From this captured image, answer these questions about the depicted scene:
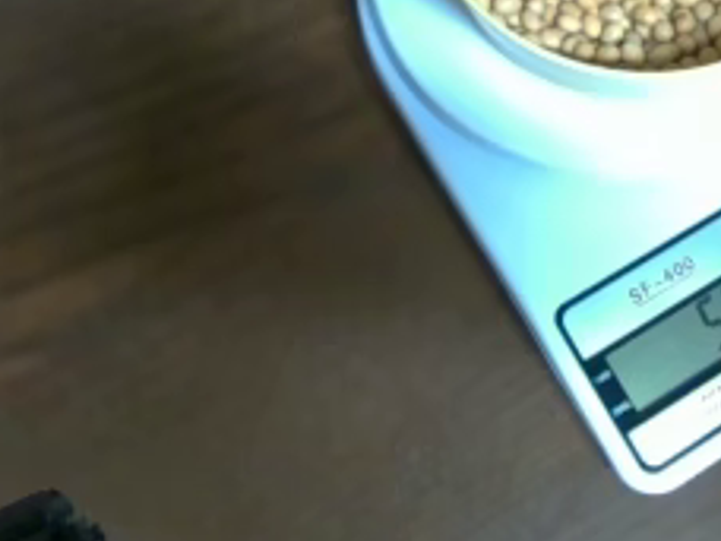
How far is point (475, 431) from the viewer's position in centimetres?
31.1

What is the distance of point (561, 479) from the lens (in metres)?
0.306

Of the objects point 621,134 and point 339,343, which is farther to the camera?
point 339,343

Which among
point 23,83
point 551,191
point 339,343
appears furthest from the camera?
point 23,83

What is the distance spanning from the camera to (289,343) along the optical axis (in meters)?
0.324

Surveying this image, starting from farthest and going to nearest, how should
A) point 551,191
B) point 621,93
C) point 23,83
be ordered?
point 23,83 > point 551,191 > point 621,93

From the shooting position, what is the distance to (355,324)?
323mm

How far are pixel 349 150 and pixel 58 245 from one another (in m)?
0.090

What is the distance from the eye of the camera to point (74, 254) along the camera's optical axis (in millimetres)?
337

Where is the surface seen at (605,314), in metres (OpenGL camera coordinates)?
(0.071, -0.013, -0.294)

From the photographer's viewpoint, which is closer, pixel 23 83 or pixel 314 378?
pixel 314 378

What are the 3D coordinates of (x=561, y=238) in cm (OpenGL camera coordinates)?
(5.9, 0.9, -29.8)

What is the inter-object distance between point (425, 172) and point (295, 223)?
43mm

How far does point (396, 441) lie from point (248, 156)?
0.101 m

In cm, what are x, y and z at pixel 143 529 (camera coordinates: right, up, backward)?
(-5.8, -7.2, -31.6)

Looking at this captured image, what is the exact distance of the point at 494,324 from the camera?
0.318 meters

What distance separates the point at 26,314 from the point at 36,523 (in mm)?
246

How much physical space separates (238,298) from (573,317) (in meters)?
0.102

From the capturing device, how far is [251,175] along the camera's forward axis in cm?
33.7

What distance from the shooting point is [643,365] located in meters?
0.291

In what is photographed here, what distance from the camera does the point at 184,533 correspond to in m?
0.314

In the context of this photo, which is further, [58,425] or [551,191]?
[58,425]

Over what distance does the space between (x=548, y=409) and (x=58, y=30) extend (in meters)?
0.197
